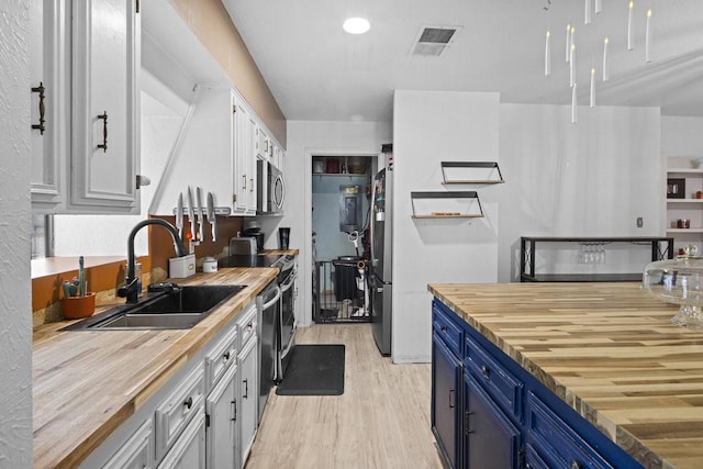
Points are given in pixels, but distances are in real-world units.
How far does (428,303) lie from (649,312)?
2.33 m

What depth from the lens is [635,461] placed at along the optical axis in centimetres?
73

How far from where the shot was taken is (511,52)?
9.85ft

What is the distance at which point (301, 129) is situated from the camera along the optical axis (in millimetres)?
4984

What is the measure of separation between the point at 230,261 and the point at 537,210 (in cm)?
340

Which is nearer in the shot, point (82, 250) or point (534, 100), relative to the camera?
point (82, 250)

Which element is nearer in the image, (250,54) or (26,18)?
(26,18)

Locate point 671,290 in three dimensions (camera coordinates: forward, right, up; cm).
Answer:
(138, 114, -20)

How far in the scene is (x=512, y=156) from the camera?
4.41 metres

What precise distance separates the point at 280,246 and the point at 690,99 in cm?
482

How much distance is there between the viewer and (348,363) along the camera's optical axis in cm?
370

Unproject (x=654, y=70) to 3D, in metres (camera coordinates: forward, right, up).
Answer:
(3.36, 2.61, 1.41)

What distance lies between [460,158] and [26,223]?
146 inches

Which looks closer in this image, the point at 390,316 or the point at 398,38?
the point at 398,38

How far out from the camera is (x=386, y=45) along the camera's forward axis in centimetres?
286

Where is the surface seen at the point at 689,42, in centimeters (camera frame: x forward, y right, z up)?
(283, 245, 139)

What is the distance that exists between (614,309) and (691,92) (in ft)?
12.1

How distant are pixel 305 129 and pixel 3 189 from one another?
470 centimetres

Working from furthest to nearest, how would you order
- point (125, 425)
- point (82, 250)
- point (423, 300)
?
point (423, 300)
point (82, 250)
point (125, 425)

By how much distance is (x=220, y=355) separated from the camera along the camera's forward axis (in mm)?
1604

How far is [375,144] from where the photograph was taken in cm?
499

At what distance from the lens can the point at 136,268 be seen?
6.56 feet

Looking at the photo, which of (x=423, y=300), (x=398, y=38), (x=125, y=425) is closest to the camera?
(x=125, y=425)
